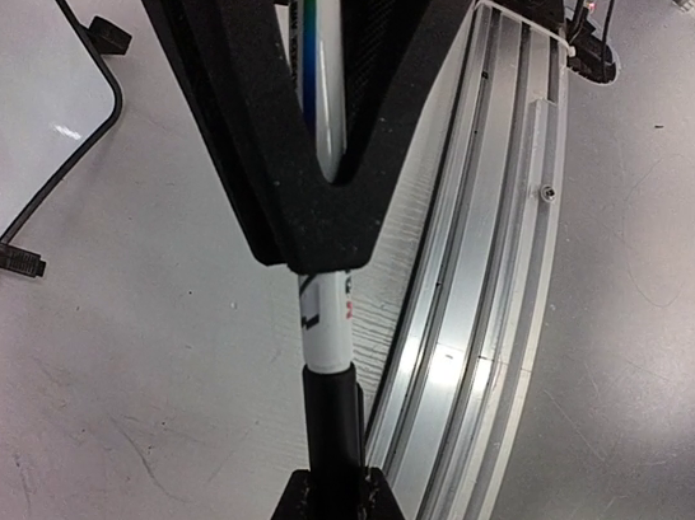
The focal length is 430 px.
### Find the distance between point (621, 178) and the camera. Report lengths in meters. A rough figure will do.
approximately 0.31 m

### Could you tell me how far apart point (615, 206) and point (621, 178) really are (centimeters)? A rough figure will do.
approximately 3 cm

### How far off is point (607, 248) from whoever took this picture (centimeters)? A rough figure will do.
approximately 29 cm

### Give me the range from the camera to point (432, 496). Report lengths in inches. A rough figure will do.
approximately 9 in

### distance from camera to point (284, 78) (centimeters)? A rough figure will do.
approximately 6 cm

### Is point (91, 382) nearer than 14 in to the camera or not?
yes

